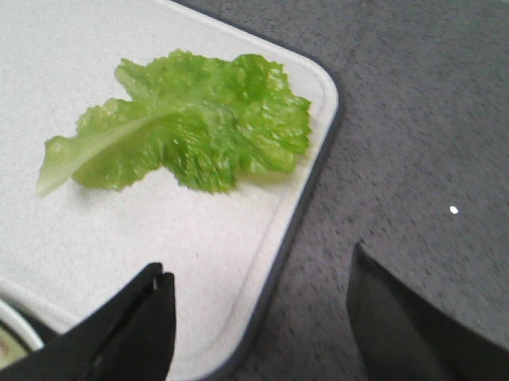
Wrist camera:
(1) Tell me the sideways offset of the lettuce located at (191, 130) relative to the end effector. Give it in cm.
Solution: left: 4.0
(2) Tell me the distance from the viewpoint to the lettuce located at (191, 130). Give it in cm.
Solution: 23.4
